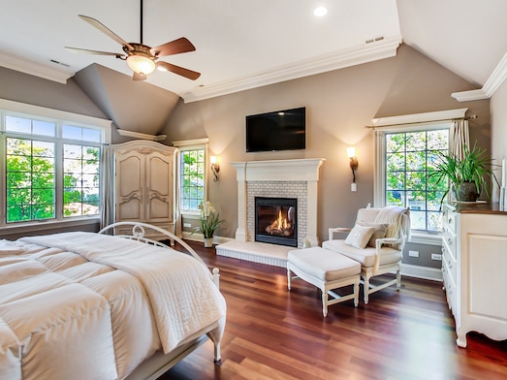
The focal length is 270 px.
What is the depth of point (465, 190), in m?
2.771
